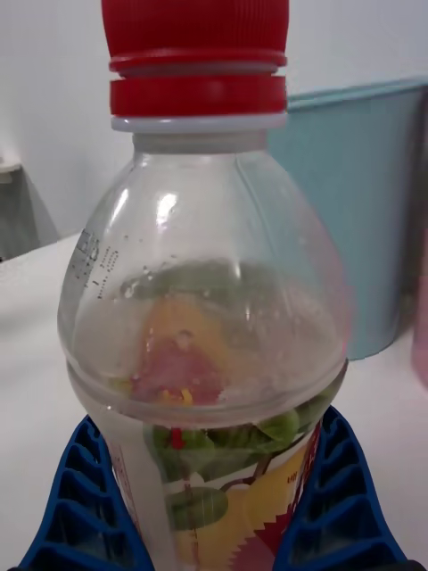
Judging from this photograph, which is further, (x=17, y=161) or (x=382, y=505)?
(x=17, y=161)

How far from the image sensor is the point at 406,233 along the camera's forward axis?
28.0 cm

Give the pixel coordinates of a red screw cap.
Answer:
(196, 58)

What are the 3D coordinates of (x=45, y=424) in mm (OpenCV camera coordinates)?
(-155, 128, 327)

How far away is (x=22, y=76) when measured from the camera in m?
0.99

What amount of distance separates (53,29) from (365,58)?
73.1cm

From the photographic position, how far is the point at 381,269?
0.29m

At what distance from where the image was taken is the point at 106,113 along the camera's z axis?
74.4 cm

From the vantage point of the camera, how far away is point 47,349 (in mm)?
438

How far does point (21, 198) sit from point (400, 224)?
1.69 metres

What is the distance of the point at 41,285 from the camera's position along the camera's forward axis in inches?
24.42

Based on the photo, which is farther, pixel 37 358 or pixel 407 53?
pixel 37 358

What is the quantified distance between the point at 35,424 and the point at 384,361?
334 mm

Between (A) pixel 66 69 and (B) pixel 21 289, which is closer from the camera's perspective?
(B) pixel 21 289

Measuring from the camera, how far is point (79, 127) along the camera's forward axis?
86.4cm

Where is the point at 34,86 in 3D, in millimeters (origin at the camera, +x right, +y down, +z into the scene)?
(-491, -562, 967)

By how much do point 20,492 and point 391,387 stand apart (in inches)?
12.29

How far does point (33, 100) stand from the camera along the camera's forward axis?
1006mm
